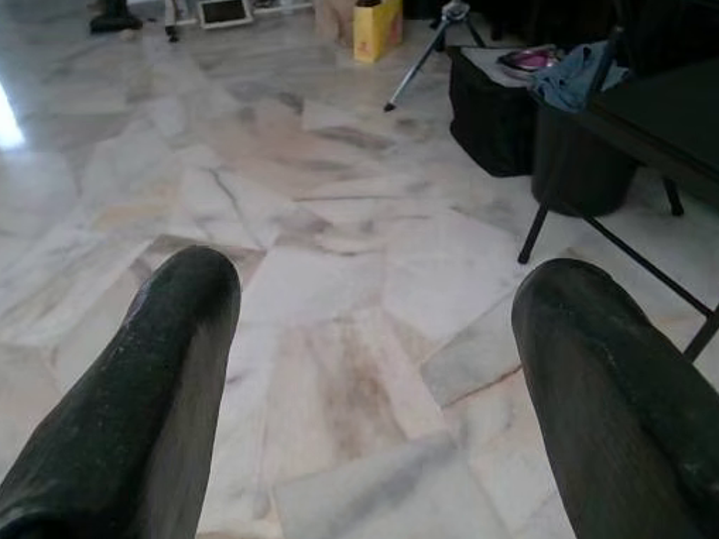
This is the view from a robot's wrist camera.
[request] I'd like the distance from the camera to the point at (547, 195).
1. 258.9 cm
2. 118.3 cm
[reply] 2. 118.3 cm
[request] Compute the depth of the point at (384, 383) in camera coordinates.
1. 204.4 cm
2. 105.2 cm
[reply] 2. 105.2 cm
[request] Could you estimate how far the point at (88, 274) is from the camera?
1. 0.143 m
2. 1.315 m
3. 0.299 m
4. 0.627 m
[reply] 2. 1.315 m
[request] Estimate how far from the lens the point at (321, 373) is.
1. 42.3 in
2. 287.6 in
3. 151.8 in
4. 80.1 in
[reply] 1. 42.3 in
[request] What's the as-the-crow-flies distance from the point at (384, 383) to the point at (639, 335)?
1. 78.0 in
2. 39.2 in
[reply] 2. 39.2 in
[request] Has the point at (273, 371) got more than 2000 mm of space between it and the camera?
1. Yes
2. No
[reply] 2. No
